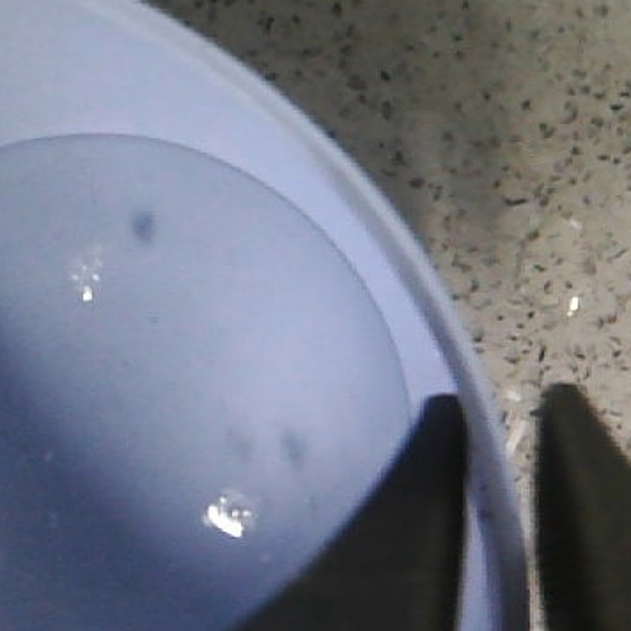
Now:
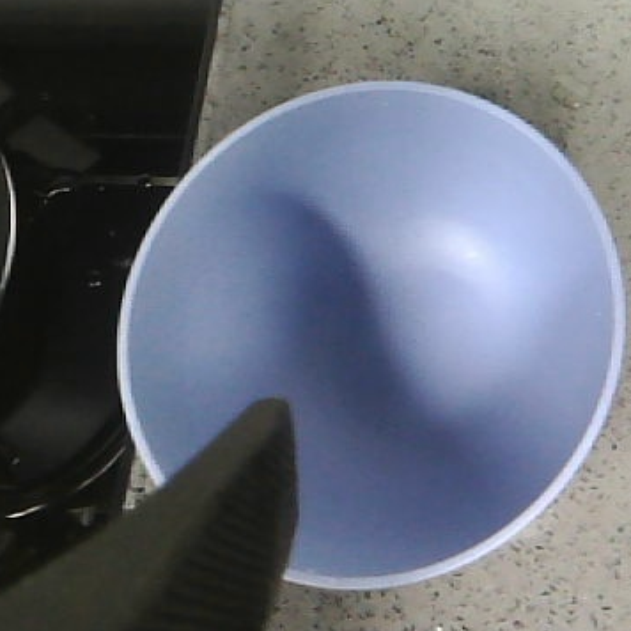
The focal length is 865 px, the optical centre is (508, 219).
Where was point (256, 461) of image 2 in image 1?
on the gripper
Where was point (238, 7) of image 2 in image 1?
out of view
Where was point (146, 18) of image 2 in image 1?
out of view
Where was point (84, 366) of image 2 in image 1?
out of view
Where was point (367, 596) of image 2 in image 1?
out of view
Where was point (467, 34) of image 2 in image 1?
out of view
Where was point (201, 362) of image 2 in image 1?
out of view
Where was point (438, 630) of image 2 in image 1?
out of view
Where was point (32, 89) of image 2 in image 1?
out of view
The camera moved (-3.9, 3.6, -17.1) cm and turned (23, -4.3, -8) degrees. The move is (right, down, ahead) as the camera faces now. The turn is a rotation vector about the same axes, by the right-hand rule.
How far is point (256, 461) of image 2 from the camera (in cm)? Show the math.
In image 1: it moves with the camera, so can't triangulate
Depth ≈ 9.6 cm
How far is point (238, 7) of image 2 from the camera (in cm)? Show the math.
In image 1: out of view, so can't triangulate
Depth ≈ 38.4 cm
